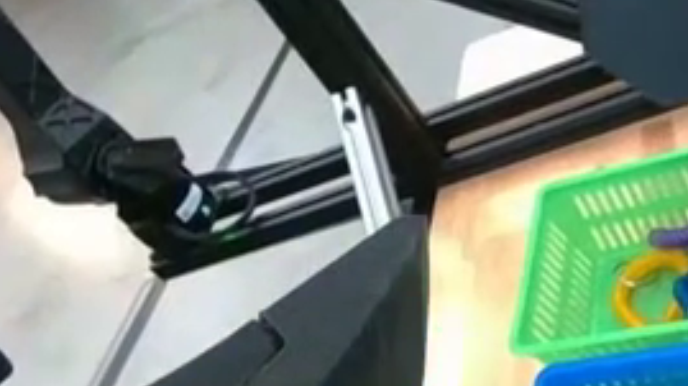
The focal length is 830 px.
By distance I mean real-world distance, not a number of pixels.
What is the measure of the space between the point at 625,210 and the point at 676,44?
0.962ft

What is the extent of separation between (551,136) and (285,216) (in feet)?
0.789

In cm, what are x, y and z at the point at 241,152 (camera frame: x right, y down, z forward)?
(-32.6, -14.3, 285.4)

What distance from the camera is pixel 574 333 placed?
1.417 feet

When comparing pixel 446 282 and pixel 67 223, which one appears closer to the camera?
pixel 446 282

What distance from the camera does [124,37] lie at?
4193 millimetres

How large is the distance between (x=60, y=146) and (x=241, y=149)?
7.208 feet

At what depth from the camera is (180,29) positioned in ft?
12.855

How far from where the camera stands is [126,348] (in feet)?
7.246

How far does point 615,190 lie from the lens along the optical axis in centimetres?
45.2

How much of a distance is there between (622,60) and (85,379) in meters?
2.179

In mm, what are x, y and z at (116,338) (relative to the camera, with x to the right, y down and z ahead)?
(-558, 359, 2263)

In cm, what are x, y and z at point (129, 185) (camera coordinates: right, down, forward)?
(-16.6, -0.8, 69.6)

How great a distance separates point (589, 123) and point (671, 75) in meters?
0.379

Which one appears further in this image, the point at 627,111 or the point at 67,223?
the point at 67,223

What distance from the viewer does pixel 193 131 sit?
310.4cm

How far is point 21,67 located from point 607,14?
1.932ft

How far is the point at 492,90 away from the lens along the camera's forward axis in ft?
2.054

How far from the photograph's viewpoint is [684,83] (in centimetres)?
18.1

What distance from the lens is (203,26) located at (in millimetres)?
3824
